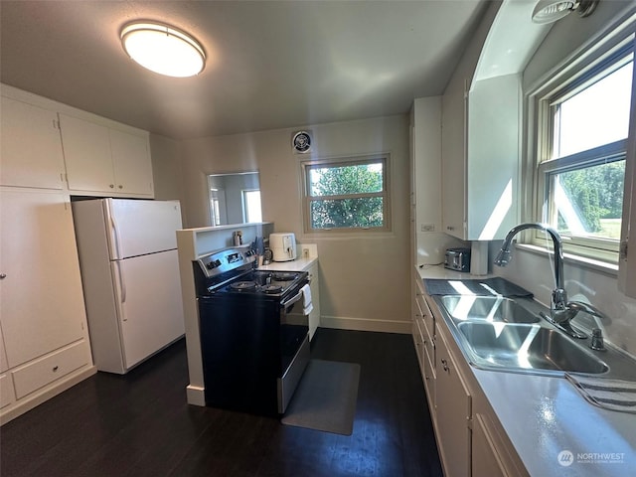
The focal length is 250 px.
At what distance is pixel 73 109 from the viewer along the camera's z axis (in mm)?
2289

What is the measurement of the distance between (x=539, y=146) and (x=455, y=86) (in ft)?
2.48

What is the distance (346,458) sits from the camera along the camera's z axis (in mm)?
1494

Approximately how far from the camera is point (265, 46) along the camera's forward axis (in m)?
1.59

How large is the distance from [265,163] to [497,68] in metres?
2.44

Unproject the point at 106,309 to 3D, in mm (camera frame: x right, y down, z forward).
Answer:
(-1959, 659, 2344)

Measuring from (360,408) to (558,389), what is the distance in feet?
4.71

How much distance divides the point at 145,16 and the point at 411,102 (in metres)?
2.20

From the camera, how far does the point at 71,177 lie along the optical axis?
2266mm

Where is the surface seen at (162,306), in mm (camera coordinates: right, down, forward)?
(-1656, 725, 2689)

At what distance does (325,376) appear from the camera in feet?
7.45

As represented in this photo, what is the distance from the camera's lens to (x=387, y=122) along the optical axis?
2867 millimetres

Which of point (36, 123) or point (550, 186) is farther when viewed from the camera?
point (36, 123)

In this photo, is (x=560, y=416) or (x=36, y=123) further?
(x=36, y=123)

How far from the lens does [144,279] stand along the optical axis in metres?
2.52

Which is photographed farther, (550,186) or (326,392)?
(326,392)

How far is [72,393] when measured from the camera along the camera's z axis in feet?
7.04

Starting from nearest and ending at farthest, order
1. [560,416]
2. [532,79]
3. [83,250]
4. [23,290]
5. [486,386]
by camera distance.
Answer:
1. [560,416]
2. [486,386]
3. [532,79]
4. [23,290]
5. [83,250]

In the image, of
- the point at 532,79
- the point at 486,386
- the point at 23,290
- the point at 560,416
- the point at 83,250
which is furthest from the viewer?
the point at 83,250

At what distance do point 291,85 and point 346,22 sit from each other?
77 cm

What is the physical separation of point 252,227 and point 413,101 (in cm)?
208

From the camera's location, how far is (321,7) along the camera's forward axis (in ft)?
4.33

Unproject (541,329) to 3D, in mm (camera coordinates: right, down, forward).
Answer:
(1050, 428, 1189)
